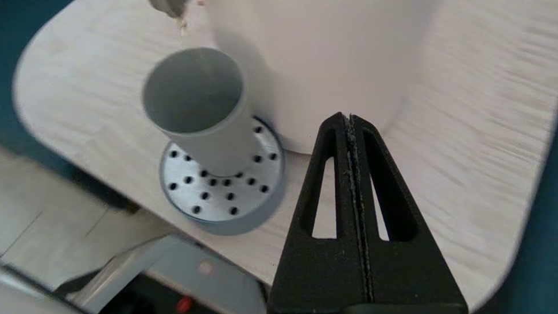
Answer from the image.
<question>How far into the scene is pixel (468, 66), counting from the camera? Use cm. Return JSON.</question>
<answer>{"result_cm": 44.5}</answer>
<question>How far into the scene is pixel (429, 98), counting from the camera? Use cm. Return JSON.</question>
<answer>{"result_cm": 42.9}</answer>
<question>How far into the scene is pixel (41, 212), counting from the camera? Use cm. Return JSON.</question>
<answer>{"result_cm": 127.4}</answer>
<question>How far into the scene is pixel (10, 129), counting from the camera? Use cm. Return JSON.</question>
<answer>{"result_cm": 88.1}</answer>
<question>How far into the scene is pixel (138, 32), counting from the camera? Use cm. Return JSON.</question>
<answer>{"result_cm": 51.0}</answer>
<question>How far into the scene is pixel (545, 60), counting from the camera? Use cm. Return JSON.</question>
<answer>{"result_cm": 43.8}</answer>
